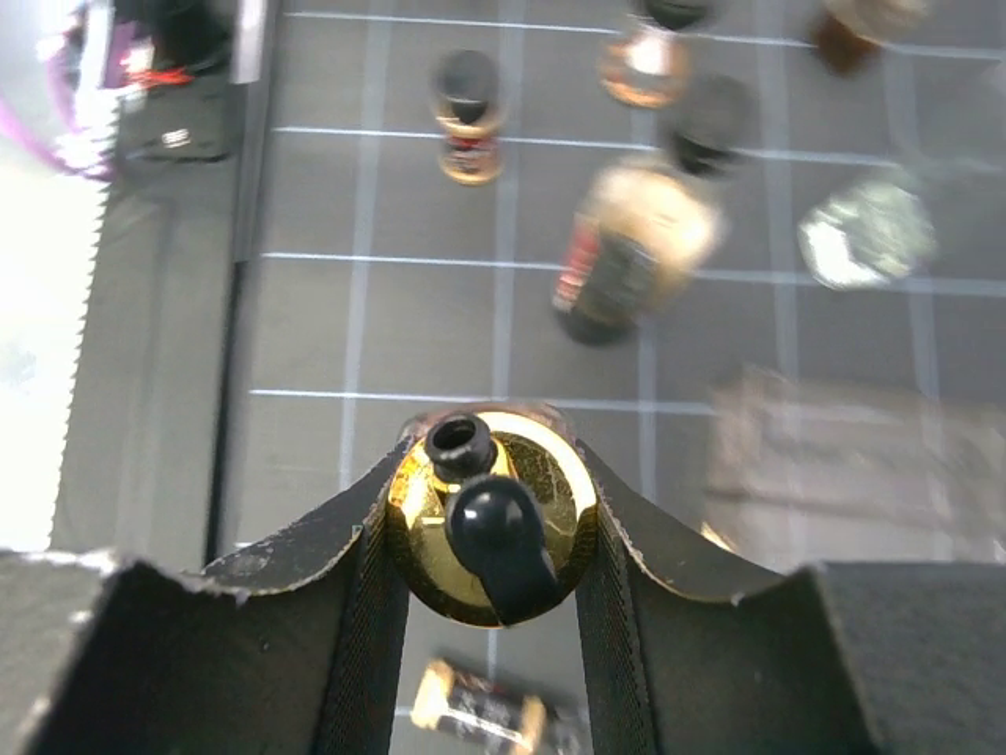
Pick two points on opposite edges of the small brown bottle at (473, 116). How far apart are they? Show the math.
Real span ≈ 4.1 cm
Edge pixels: (439, 120), (500, 114)
Span in pixels = √((500 − 439)² + (120 − 114)²) = 61 px
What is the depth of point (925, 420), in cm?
45.8
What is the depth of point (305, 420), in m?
0.443
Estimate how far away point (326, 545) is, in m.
0.082
